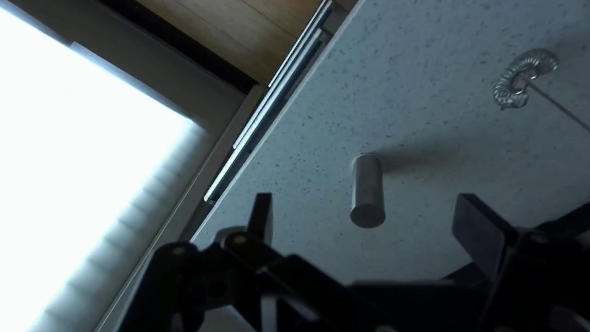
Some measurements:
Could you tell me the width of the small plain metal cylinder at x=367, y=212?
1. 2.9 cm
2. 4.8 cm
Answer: 1.
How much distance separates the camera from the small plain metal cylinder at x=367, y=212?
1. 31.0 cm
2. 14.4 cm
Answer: 1.
